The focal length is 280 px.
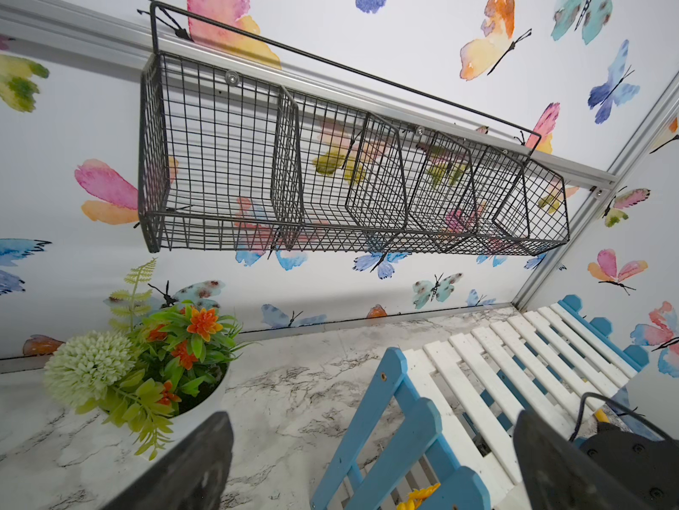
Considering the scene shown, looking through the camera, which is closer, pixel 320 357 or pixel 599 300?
pixel 320 357

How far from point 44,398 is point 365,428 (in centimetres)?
42.5

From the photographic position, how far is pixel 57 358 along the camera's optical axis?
27.3 centimetres

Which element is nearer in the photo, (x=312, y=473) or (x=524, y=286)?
(x=312, y=473)

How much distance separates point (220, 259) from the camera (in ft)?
1.51

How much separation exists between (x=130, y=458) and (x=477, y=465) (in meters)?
0.40

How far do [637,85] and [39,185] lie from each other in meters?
0.97

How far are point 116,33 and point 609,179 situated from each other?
2.964 ft

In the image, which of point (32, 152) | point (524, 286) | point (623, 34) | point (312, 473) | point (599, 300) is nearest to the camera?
point (32, 152)

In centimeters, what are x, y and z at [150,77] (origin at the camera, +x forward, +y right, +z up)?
(24.5, -14.8, 13.2)

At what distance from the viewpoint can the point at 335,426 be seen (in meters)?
0.44

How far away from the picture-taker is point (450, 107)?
16.77 inches

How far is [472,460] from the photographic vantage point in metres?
0.17

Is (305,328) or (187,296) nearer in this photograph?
(187,296)

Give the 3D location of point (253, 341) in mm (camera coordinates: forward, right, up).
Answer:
(540, -154, -149)

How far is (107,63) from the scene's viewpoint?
0.979ft

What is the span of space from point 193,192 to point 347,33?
25.8cm

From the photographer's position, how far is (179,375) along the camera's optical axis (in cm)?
31.3

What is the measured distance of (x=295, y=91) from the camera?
32.9 centimetres

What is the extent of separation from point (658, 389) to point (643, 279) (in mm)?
234

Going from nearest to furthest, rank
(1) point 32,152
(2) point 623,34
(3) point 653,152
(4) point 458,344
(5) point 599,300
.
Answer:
(4) point 458,344, (1) point 32,152, (2) point 623,34, (3) point 653,152, (5) point 599,300

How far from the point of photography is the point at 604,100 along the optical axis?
20.44 inches

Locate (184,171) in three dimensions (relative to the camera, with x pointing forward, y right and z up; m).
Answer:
(0.361, -0.181, 0.092)
